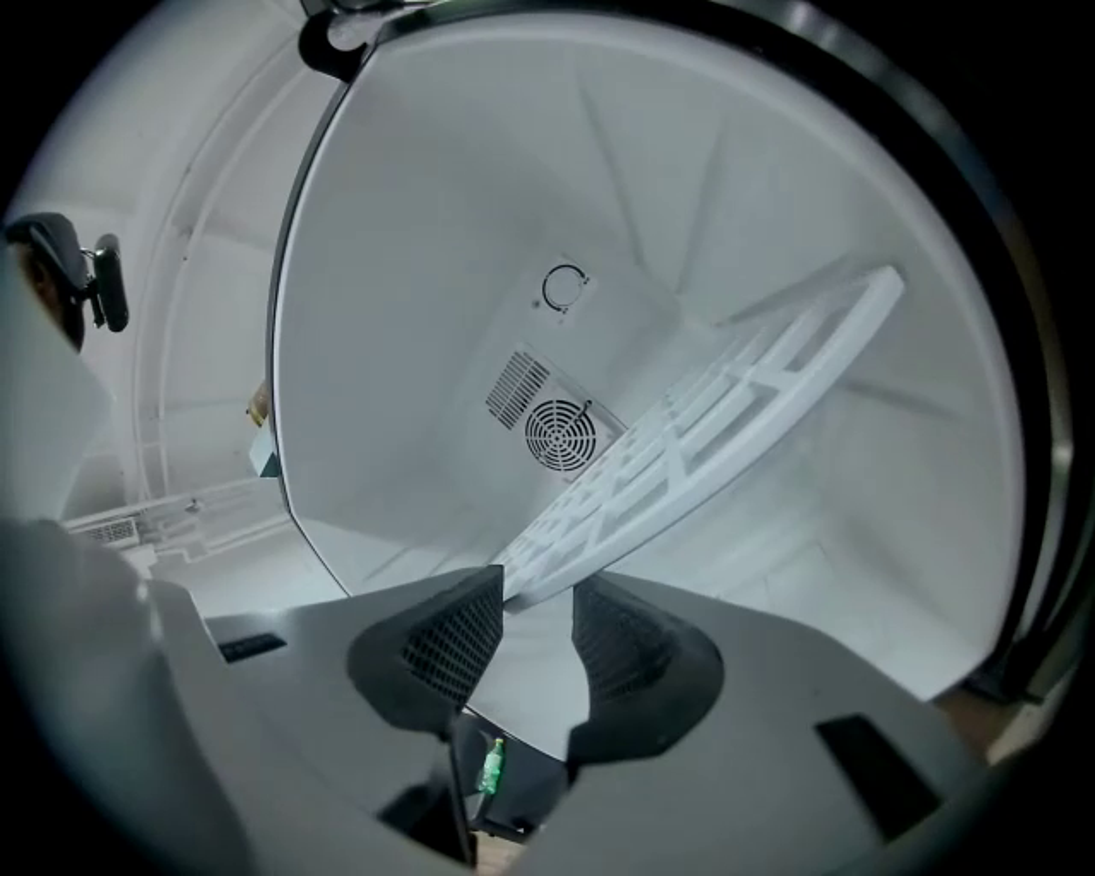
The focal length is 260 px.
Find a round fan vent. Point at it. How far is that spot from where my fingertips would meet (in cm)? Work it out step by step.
Where the fingertips would meet: at (527, 559), depth ≈ 10.7 cm
Round fan vent: at (560, 428), depth ≈ 26.3 cm
Ahead = object depth - fingertip depth = 26.3 - 10.7 = 15.6 cm
Right of the fingertips ≈ 2.4 cm
Down from the fingertips ≈ -6.3 cm
Total distance = sqrt(ahead^2 + right^2 + down^2) = sqrt(15.6^2 + 2.4^2 + (-6.3)^2) = 17.0 cm
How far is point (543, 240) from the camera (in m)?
0.204
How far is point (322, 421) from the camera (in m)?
0.167
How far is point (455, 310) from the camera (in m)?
0.206
